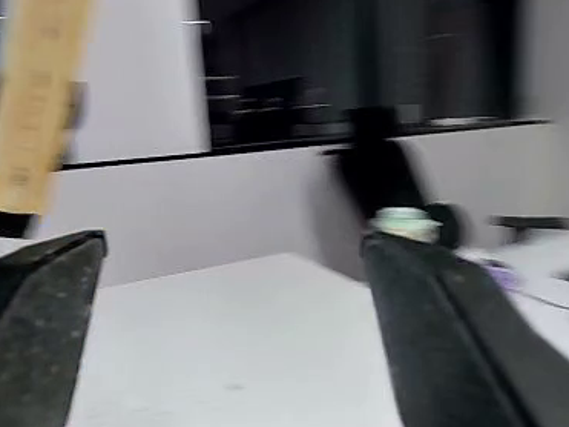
distance from camera to the point at 460,298: 6.6 cm
lens-to-point at 63,341 distance: 7.6 cm
shallower of the point at 462,297 and the point at 565,306: the point at 462,297
the point at 31,257 range from camera: 7.4 cm
the point at 509,329 camera depth: 6.2 cm
camera range to the point at 23,413: 6.4 cm
est. distance the point at 462,297 to the point at 509,329: 0.7 cm
3D dist the point at 31,257 to the point at 23,413: 2.4 cm
